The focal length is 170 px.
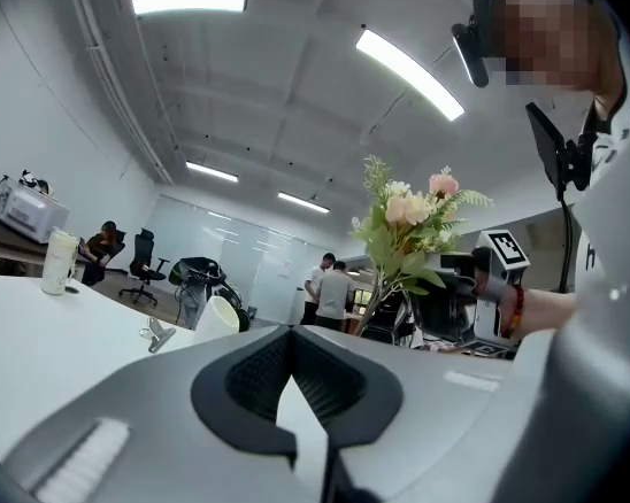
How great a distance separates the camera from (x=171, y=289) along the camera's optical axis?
325.2 centimetres

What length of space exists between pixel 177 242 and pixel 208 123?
3047 millimetres

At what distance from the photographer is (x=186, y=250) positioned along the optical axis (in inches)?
145.65

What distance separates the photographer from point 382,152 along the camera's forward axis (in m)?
3.110

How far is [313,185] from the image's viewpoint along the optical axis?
438.5 centimetres

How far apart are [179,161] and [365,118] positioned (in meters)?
4.753

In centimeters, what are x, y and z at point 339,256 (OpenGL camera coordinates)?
(78.0, -16.5, -546.8)

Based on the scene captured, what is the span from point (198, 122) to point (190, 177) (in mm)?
1719

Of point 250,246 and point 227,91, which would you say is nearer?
point 227,91

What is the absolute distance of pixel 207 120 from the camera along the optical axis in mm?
2733

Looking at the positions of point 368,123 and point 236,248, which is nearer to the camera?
point 368,123

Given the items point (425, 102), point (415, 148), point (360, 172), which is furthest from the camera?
point (360, 172)

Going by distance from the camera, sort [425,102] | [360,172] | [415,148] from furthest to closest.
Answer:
1. [360,172]
2. [415,148]
3. [425,102]

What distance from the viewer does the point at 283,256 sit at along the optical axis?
4.755 m

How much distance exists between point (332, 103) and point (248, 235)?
3632 millimetres

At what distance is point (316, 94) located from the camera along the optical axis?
7.186ft

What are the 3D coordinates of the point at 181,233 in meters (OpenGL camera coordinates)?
(-3.458, 0.432, -3.695)

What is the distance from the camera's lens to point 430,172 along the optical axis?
117.60 inches

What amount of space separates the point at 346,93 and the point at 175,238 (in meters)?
4.898

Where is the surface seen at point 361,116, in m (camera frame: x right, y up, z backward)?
(0.857, 2.282, -2.464)

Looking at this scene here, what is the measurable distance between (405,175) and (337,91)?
2358 millimetres

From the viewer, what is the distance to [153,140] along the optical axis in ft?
8.209

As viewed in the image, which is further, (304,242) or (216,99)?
(304,242)
